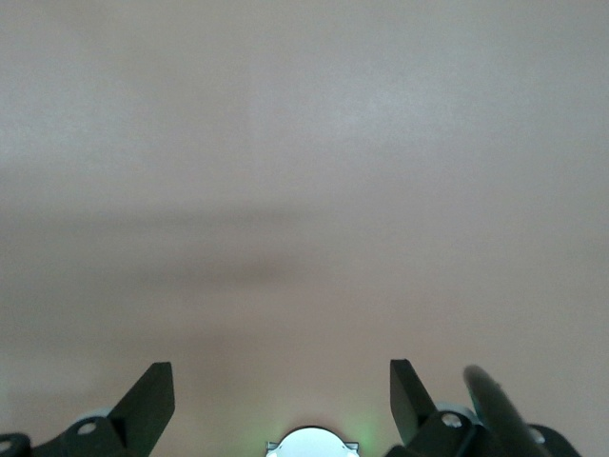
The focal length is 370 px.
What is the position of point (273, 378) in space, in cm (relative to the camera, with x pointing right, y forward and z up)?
(-6.5, 71.8, -29.0)

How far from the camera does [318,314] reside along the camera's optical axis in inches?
27.08

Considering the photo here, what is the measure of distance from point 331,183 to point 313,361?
0.342 meters

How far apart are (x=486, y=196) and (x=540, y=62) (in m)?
0.227

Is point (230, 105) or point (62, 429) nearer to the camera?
point (230, 105)

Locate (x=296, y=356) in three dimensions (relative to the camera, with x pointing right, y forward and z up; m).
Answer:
(-0.020, 0.707, -0.243)

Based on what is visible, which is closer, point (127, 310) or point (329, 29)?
point (329, 29)

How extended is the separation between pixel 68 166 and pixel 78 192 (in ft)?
0.159

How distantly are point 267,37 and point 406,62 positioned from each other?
22.7 centimetres

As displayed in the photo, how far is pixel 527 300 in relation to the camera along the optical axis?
2.205 ft

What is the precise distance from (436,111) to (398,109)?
0.063 m

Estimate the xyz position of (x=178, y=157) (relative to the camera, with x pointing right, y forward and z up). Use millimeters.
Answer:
(-221, 632, 125)

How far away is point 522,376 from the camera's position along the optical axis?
704 millimetres

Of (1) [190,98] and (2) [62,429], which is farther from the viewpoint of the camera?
(2) [62,429]

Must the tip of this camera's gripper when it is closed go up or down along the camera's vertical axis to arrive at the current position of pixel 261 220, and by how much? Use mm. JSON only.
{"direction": "up", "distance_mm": 77}

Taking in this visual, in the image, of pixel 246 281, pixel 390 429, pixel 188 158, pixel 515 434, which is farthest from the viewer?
pixel 390 429

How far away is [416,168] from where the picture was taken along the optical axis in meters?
0.627

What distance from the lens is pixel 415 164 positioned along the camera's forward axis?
62.6 centimetres

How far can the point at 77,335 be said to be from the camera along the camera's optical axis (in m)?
0.709

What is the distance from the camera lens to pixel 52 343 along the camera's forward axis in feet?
2.339

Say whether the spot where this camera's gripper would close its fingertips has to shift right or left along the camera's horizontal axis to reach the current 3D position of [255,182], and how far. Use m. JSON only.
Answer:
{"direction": "left", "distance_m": 0.078}

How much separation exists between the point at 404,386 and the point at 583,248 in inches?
27.40

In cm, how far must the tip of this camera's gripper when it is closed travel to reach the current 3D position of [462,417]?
7.9

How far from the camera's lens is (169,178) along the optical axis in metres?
0.640

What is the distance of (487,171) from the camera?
24.63 inches

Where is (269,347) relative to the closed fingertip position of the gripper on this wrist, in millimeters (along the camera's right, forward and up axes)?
(-60, 540, -166)

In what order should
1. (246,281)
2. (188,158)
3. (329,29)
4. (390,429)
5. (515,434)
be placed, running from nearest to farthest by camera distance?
(515,434) → (329,29) → (188,158) → (246,281) → (390,429)
